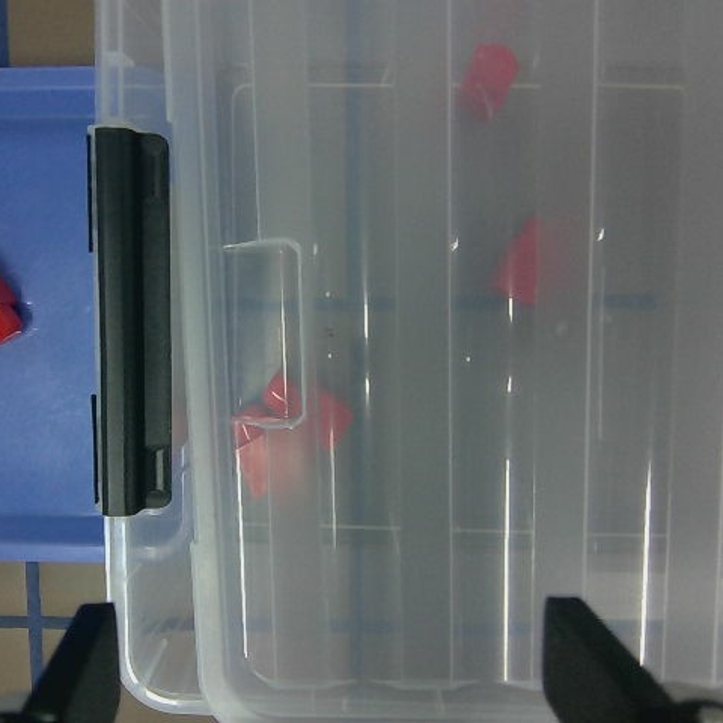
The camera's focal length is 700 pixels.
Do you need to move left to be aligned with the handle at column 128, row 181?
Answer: Yep
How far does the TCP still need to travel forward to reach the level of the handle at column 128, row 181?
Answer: Roughly 161 mm.
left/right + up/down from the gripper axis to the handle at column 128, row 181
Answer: Left by 77 mm, up by 120 mm.
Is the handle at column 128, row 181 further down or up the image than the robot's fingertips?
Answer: Up.
